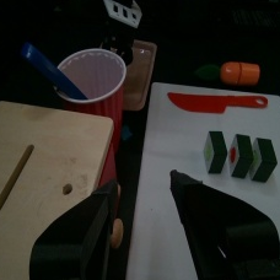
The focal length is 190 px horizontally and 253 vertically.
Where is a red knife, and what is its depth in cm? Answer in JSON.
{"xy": [216, 103], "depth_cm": 35.8}
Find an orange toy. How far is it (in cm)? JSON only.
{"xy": [241, 73], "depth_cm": 37.1}
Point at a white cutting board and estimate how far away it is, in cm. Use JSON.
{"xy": [168, 130], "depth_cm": 32.4}
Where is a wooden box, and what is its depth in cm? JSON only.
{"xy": [44, 152], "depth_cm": 17.2}
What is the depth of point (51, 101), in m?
0.376
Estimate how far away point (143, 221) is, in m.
0.241
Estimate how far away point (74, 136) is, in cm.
18.2
